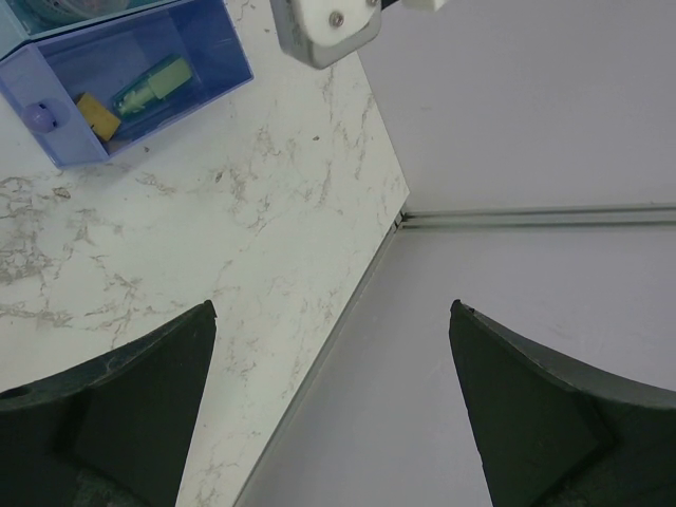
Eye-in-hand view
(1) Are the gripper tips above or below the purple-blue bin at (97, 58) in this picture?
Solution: Below.
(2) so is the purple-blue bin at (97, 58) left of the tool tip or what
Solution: Yes.
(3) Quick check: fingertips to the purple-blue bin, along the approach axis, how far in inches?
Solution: Approximately 10.1 inches.
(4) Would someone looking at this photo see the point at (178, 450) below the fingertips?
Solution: Yes.
